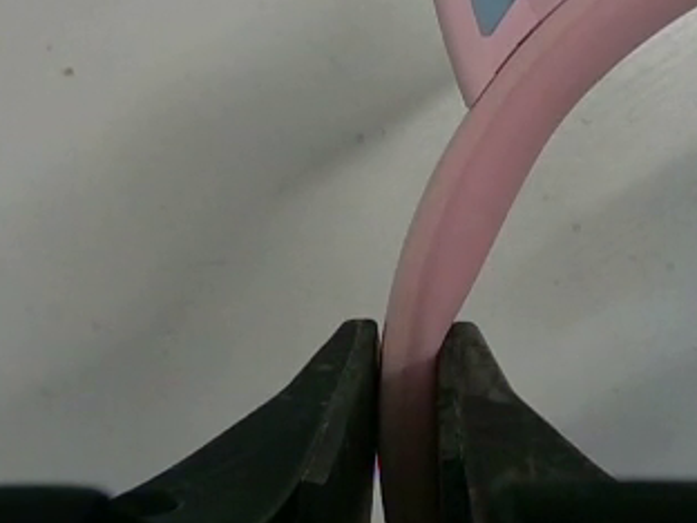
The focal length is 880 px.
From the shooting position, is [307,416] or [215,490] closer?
[215,490]

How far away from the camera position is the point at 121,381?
0.323m

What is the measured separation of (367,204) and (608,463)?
0.132m

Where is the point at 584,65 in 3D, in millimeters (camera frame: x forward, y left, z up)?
(125, -35, 29)

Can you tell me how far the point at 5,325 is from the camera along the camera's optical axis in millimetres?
322

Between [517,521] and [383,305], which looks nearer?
[517,521]

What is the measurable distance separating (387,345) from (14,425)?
9.46 inches

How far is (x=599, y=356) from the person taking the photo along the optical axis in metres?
0.313

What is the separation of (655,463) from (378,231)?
13.5cm

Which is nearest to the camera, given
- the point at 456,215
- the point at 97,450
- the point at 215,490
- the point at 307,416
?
the point at 215,490

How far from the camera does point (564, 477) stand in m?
0.080

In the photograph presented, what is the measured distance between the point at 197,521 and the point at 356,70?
0.245m

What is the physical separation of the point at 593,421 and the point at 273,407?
236mm

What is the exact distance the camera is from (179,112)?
30.6 cm

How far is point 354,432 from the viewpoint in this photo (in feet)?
0.364

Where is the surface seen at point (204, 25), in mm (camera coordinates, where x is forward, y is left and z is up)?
(300, 48, 80)

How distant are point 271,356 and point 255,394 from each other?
0.015 meters

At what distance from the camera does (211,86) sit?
0.995ft

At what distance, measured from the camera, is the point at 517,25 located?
127 millimetres

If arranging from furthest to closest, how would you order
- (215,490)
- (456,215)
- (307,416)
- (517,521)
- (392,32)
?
(392,32), (456,215), (307,416), (215,490), (517,521)

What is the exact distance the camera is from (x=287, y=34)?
29.9 centimetres

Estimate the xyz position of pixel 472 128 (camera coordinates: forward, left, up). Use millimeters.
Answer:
(124, -18, 19)

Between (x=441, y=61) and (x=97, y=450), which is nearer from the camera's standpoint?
(x=441, y=61)
